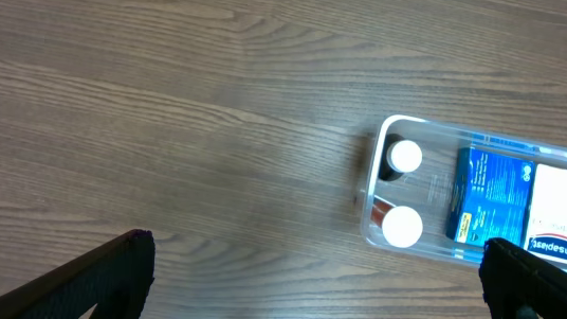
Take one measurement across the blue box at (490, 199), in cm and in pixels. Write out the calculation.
Real size: about 8.5 cm
Edge pixels: (452, 192), (526, 206)
Size in the image = sqrt((526 - 452)^2 + (206 - 192)^2) = 75 px
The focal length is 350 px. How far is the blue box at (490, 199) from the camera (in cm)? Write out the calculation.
Distance from the camera = focal length * real size / size in the image = 350 * 8.5 / 75 = 39.7 cm
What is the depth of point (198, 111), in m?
0.42
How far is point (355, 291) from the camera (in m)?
0.42
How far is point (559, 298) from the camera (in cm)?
6.6
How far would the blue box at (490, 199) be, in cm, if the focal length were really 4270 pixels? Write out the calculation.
Distance from the camera = focal length * real size / size in the image = 4270 * 8.5 / 75 = 483.9 cm
